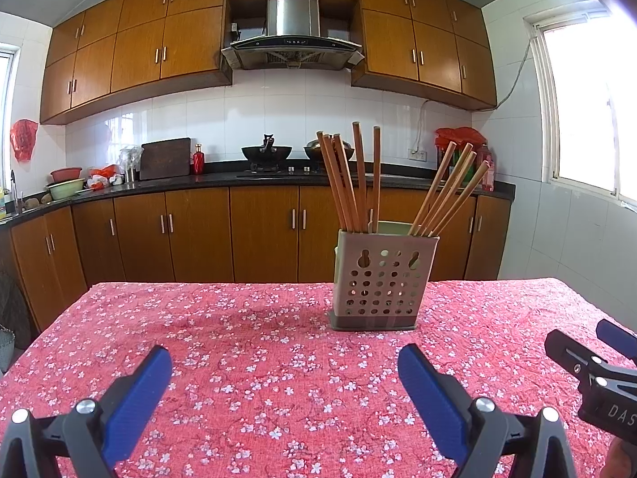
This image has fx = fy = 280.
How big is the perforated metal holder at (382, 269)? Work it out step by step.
True size ≈ 15.2 cm
Edge pixels: (378, 330), (389, 221)
Apparent size = √((389 − 378)² + (330 − 221)²) = 110 px
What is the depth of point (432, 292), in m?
0.471
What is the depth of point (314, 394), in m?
0.260
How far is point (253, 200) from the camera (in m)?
1.425
